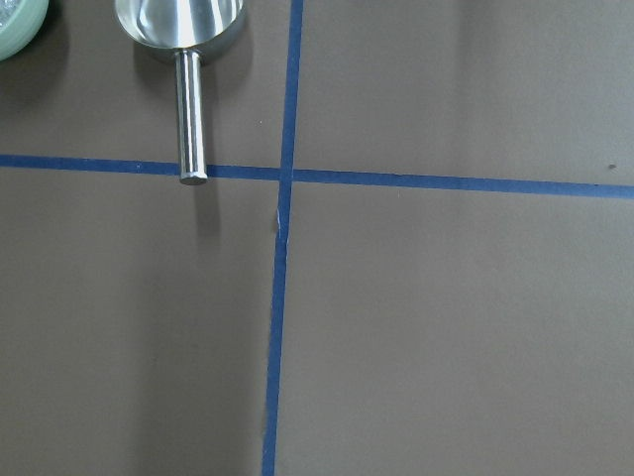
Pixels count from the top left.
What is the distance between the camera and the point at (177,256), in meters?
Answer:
approximately 0.362 m
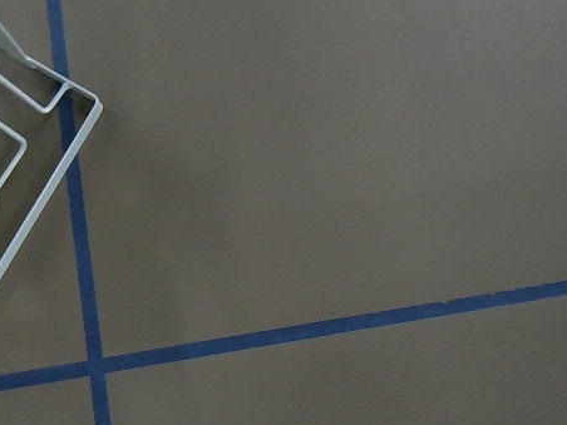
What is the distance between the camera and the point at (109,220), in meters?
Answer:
approximately 0.389 m
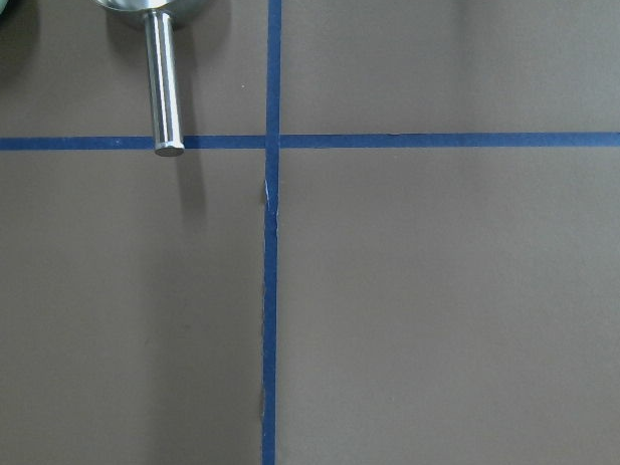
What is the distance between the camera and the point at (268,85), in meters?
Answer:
approximately 0.346 m
